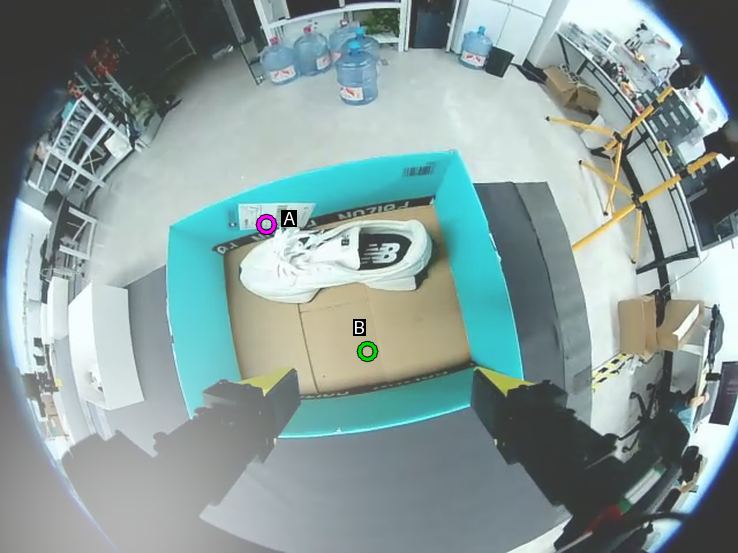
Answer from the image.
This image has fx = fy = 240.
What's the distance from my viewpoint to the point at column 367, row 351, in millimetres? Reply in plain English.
Roughly 362mm from the viewpoint.

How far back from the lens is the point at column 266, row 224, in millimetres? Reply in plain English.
328mm or so.

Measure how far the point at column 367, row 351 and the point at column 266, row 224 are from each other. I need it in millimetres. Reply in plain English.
Looks like 250mm.

